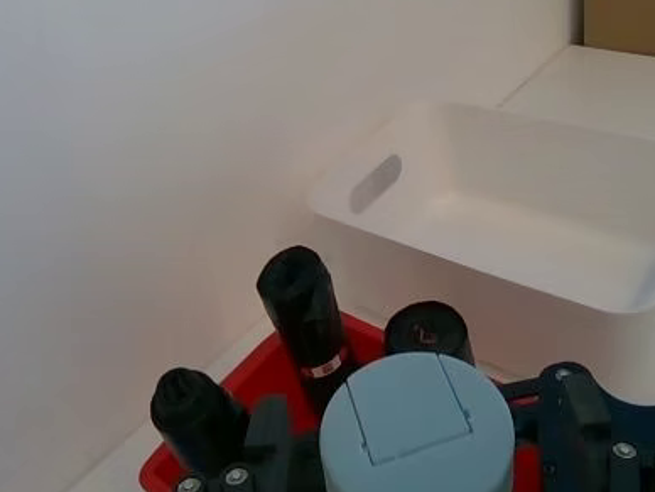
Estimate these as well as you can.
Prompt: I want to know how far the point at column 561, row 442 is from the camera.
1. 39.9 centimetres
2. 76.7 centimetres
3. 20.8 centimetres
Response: 3.

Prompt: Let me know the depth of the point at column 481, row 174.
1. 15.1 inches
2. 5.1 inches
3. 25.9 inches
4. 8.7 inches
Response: 3.

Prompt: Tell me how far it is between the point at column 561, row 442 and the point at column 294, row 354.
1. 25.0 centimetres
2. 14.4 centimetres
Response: 1.

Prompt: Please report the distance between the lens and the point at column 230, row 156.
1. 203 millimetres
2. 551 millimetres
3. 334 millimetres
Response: 2.

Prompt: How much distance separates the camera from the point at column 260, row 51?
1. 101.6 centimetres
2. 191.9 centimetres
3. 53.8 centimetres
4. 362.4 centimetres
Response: 3.

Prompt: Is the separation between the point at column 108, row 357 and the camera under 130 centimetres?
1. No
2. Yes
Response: 2.

